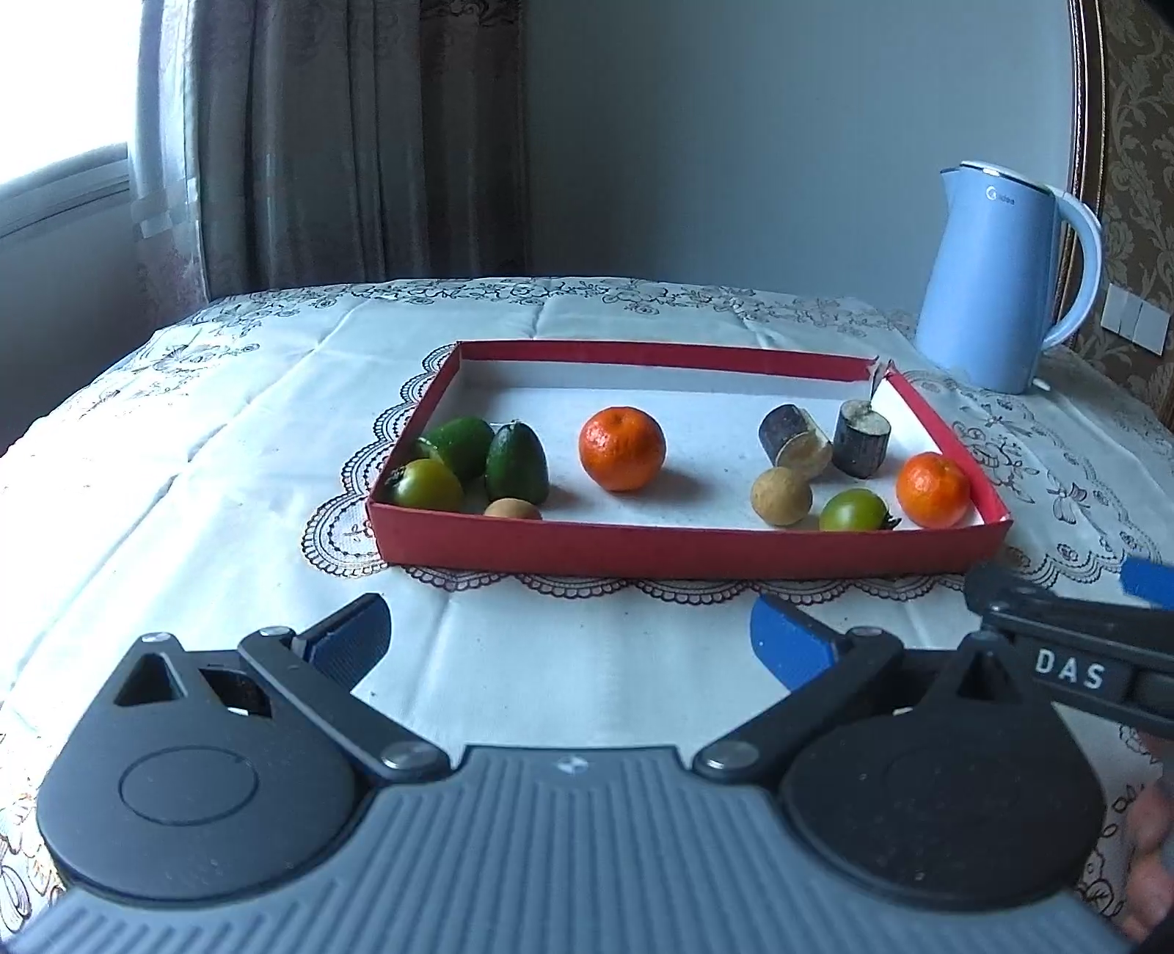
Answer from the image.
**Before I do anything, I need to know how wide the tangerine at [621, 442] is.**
Roughly 0.043m

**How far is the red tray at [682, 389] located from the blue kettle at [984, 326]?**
Roughly 0.351m

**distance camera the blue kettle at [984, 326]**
Roughly 0.423m

